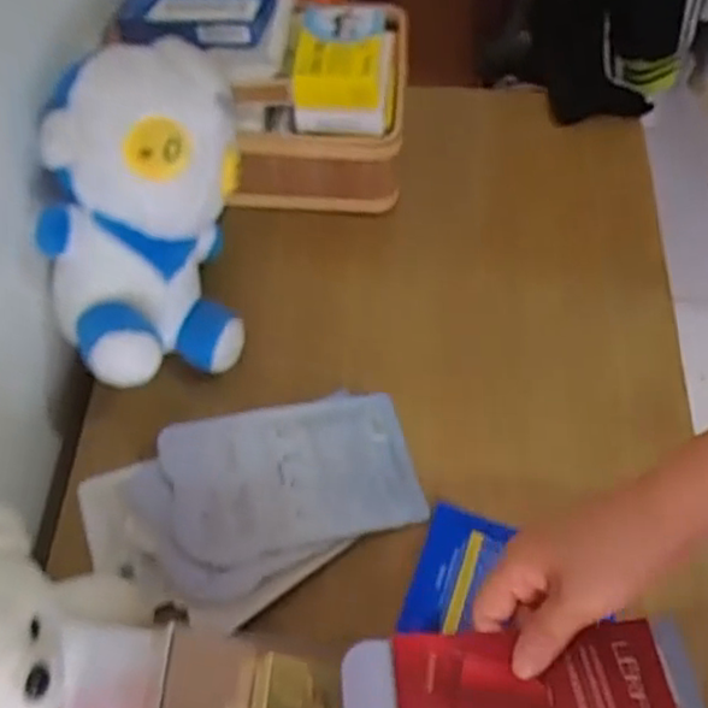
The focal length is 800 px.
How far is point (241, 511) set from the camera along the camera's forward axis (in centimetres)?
60.3

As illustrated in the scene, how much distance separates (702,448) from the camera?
411 mm

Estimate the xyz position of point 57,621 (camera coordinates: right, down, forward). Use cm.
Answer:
(-16.8, 15.1, 45.4)

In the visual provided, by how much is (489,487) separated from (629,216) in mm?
326

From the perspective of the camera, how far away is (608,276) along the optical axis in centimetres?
76.6

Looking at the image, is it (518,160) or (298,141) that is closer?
(298,141)

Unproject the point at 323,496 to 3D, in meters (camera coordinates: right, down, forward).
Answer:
(-0.024, 0.109, 0.616)

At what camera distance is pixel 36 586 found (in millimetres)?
460

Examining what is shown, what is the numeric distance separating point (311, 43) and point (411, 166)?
150 millimetres

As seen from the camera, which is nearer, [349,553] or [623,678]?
[623,678]

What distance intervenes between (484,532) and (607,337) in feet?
0.767

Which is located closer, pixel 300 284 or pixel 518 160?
pixel 300 284

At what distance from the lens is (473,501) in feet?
2.089

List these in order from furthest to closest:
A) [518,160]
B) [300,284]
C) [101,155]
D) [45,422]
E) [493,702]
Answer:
[518,160] > [300,284] > [45,422] > [101,155] > [493,702]

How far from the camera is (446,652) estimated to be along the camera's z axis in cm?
43.2

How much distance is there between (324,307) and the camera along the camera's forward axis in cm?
73.8

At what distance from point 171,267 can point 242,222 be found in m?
0.155

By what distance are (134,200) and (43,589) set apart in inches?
11.55

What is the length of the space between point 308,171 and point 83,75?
0.226 meters

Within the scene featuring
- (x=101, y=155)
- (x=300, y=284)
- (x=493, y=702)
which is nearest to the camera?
(x=493, y=702)

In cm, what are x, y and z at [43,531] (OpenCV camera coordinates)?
(-26.4, 15.1, 68.4)

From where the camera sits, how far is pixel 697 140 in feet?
4.062

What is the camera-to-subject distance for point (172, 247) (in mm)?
634
